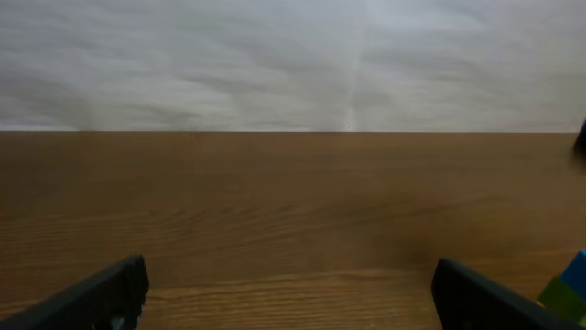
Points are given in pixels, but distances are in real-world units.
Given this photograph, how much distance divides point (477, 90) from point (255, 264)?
2.188 ft

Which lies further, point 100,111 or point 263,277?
point 100,111

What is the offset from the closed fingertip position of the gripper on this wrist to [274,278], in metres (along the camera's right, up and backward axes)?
(-0.013, -0.083, -0.217)

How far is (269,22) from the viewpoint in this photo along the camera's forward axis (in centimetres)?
54.8

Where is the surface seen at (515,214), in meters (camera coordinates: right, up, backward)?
(0.347, -0.073, -0.447)

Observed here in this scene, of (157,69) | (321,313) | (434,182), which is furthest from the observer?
(157,69)

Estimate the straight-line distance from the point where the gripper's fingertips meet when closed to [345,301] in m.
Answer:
0.229

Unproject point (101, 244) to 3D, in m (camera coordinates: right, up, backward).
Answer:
(-0.212, -0.090, -0.337)

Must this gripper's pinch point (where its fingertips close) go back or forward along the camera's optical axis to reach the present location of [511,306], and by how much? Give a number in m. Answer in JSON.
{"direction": "back", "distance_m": 0.032}

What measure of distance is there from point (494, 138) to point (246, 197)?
2.129 ft

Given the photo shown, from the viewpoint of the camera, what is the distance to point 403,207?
17.43 inches

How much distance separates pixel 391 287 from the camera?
1.026 ft

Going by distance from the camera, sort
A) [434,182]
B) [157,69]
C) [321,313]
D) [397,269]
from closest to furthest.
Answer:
[321,313] < [397,269] < [434,182] < [157,69]

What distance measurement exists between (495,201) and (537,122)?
18.29 inches

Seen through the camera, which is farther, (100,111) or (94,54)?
(100,111)

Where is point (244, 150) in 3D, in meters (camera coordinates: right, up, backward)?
(-0.079, 0.028, -0.567)

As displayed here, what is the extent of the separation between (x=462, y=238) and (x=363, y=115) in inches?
14.20

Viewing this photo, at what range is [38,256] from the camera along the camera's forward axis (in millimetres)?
317

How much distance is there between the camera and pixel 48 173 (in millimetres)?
452

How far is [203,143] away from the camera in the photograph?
582mm

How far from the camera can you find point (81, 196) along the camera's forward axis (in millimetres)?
411

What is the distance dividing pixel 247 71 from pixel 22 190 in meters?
0.407

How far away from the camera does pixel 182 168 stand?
1.623ft

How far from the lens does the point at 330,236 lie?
1.228 ft

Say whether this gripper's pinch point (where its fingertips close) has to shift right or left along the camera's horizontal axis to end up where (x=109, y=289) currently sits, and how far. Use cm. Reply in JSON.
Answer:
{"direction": "left", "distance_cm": 4.9}

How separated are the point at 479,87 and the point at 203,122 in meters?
0.633

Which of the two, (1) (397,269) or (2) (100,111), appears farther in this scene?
(2) (100,111)
